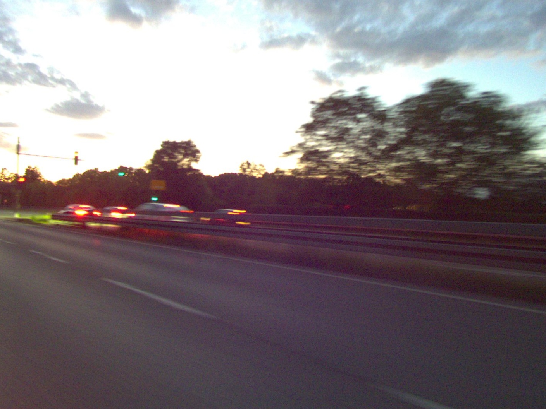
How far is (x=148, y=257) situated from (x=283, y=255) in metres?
3.74

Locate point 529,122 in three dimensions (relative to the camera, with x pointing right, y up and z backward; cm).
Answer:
(2110, 658, -3376)

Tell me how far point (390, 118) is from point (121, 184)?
43738 millimetres

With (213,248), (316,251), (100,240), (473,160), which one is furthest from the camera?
(473,160)

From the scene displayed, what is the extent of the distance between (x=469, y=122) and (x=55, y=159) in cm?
3493

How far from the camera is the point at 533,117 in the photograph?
33.6 metres

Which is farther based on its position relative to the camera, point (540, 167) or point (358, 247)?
point (540, 167)

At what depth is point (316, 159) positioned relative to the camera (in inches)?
1343

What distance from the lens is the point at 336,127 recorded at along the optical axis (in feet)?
116

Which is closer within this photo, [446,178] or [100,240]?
[100,240]

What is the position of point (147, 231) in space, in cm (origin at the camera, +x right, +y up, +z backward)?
(-574, -122, -1719)

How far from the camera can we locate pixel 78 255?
34.4 feet

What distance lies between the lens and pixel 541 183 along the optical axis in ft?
96.4

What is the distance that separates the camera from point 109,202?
68.6 metres

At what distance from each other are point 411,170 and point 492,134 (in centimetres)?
573

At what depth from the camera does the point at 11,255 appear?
10252mm

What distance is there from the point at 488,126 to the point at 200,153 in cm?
3693

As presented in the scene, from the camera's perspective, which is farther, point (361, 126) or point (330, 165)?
point (330, 165)

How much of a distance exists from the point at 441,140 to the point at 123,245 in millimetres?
26992

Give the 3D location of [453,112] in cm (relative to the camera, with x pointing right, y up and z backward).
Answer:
(1551, 777, -3479)

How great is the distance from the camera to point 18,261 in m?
9.25

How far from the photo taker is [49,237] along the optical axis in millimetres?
16514

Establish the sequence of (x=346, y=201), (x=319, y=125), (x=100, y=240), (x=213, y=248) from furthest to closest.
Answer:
(x=346, y=201) → (x=319, y=125) → (x=100, y=240) → (x=213, y=248)
